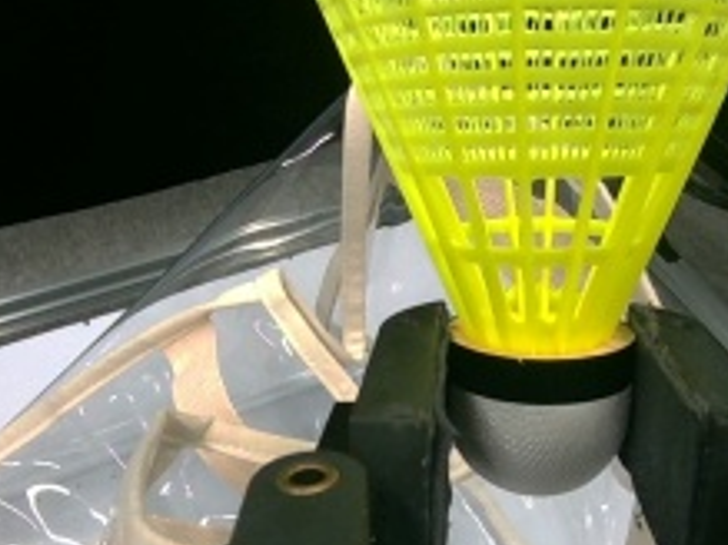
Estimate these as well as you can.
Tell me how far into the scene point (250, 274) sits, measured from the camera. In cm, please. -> 33.1
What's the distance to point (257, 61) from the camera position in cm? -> 123.4
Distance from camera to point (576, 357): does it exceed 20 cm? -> no
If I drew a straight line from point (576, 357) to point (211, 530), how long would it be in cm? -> 19.4
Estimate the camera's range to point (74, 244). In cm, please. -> 131.3
